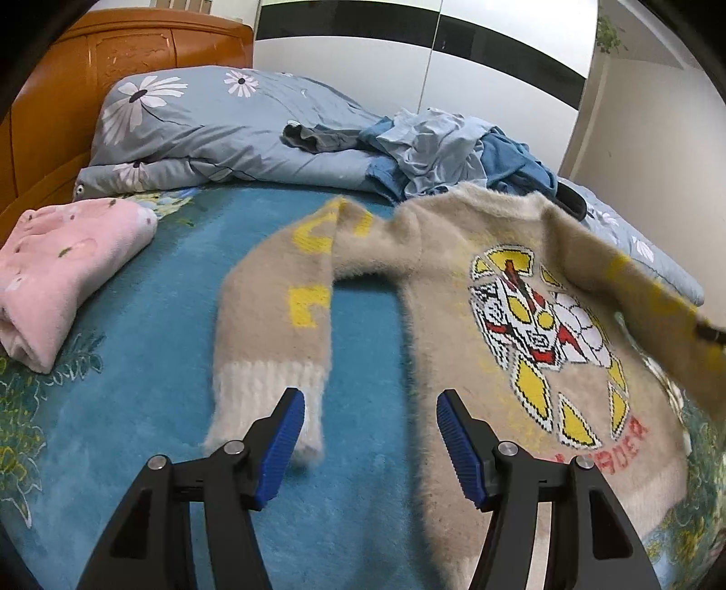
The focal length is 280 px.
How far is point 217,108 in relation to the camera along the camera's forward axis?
44.3 centimetres

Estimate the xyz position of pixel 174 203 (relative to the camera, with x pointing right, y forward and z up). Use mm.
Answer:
(-323, 354, 194)

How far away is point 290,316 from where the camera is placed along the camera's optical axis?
0.175m

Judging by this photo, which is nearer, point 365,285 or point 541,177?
point 365,285

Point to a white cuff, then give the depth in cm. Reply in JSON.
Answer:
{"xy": [259, 400], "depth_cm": 13.8}

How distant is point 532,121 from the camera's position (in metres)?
1.193

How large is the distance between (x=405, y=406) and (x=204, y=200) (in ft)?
1.381

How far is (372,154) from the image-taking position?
0.438 m

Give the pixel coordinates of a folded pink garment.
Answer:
[64,272]

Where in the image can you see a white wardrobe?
[409,64]

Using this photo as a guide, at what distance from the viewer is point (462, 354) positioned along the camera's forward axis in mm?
191

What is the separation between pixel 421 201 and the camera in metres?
0.324

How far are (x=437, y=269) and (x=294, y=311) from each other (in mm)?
137

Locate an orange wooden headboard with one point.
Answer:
(114, 55)

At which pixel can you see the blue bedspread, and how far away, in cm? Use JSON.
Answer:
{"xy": [150, 363], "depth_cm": 16.0}

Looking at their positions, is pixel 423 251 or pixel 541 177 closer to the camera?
pixel 423 251

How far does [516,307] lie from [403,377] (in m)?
0.135

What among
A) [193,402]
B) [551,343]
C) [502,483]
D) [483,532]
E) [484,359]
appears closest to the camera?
[502,483]

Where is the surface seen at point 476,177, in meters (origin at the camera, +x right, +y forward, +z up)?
(0.164, 0.360, 0.214)

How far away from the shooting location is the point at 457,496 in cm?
12.4

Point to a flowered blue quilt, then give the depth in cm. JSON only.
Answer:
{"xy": [213, 123], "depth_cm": 37.9}

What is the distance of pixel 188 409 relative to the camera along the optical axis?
0.478 feet

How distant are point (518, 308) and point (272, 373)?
22.0cm
